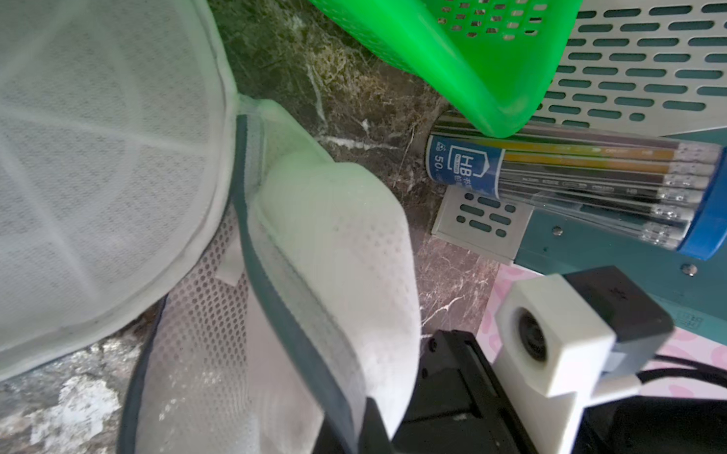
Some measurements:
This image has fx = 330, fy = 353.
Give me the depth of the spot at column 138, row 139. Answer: 135 mm
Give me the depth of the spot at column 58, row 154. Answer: 119 mm
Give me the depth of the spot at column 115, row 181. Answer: 134 mm
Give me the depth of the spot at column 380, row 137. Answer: 258 mm
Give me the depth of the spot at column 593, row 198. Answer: 236 mm
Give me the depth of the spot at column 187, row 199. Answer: 153 mm
